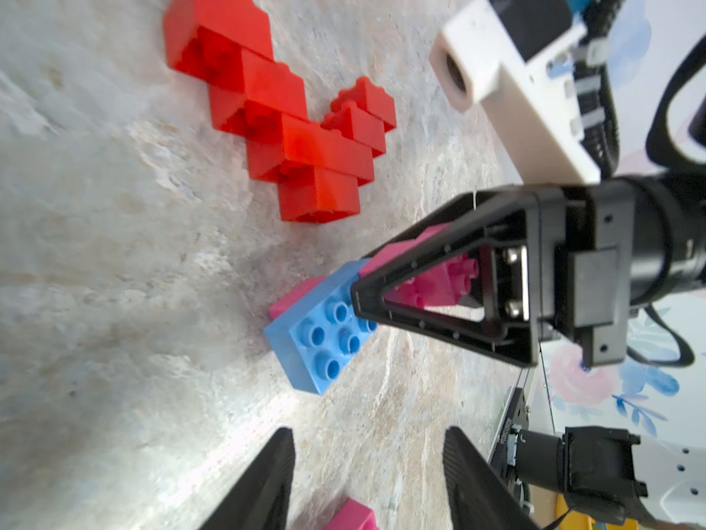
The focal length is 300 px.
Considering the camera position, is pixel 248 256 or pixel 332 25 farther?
pixel 332 25

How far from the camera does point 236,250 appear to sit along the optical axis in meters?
0.14

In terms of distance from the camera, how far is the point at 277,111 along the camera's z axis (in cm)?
12.9

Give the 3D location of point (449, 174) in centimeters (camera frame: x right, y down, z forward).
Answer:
(10.8, -9.3, 32.3)

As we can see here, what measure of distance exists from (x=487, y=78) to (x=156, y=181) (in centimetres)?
13.5

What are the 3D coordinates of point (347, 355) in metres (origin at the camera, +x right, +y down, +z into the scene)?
(-0.002, 0.039, 0.134)

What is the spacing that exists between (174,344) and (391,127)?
6.57 inches

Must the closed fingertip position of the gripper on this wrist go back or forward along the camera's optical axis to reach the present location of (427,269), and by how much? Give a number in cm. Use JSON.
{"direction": "forward", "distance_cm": 2.8}

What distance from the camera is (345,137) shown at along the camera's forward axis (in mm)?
169

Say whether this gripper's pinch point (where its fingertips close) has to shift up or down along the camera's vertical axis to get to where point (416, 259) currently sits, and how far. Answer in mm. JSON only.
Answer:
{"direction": "up", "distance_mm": 54}

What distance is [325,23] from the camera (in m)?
0.20

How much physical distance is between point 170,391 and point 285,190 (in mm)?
97

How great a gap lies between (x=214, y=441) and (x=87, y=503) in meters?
0.04

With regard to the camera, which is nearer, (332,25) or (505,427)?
(332,25)

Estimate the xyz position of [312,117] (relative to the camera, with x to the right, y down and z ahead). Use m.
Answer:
(-0.024, -0.083, 0.183)

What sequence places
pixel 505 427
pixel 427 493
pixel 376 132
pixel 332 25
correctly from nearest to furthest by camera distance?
1. pixel 376 132
2. pixel 332 25
3. pixel 427 493
4. pixel 505 427

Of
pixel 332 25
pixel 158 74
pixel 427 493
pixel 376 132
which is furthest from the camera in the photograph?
pixel 427 493

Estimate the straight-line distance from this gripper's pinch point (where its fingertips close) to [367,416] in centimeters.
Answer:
11.1

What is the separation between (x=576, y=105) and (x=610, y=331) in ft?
0.28

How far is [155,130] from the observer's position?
122 millimetres

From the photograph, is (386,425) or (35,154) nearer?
(35,154)

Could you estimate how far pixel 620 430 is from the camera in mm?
318

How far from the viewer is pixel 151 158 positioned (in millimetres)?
120

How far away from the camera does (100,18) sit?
0.11 meters

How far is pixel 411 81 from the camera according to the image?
27.9 centimetres

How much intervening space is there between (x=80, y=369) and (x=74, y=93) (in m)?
0.09

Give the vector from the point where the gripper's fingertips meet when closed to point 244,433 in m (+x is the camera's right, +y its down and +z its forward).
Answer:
(-0.055, 0.020, 0.043)
